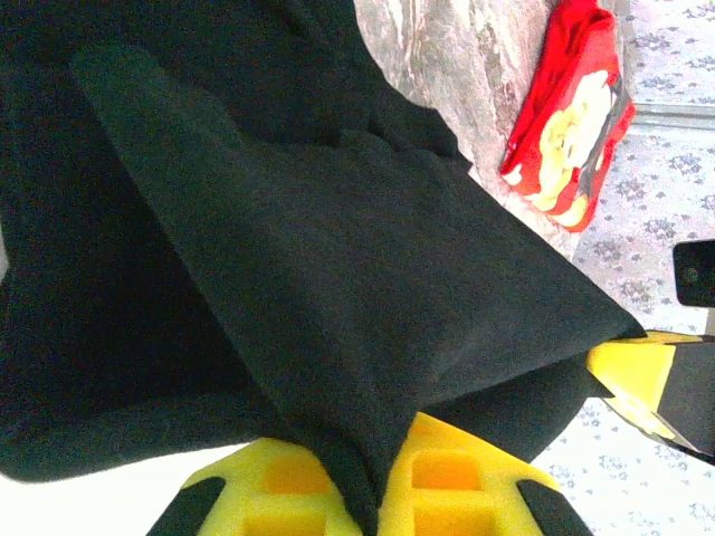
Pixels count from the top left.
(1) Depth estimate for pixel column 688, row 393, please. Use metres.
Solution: 0.22 metres
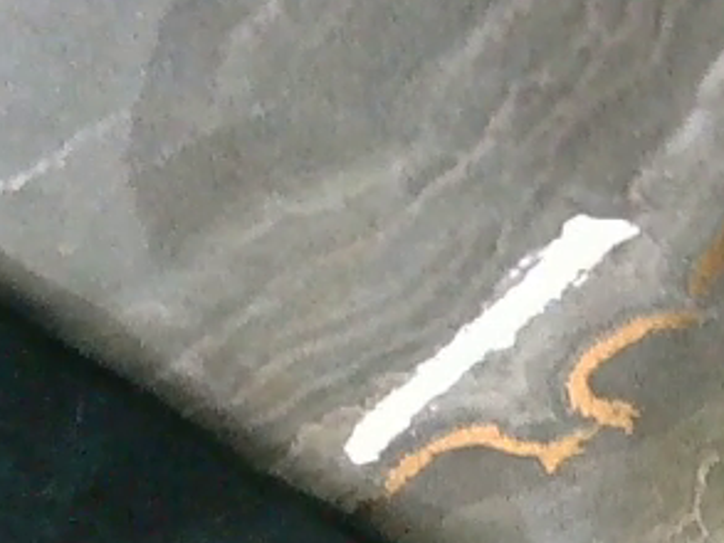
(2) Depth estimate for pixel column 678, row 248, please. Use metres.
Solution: 0.08 metres
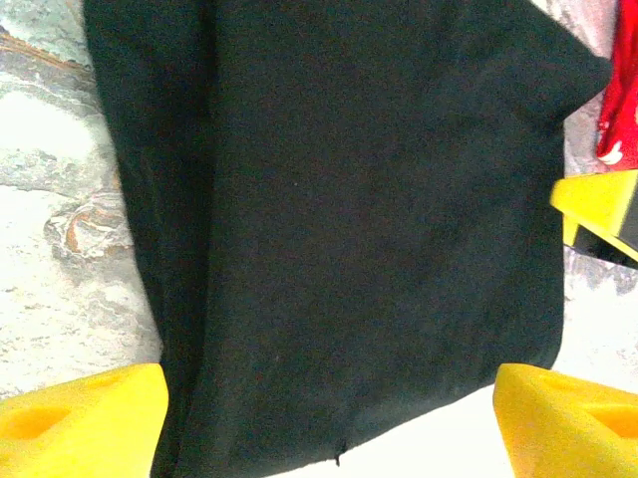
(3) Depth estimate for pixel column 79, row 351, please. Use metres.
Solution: 0.14 metres
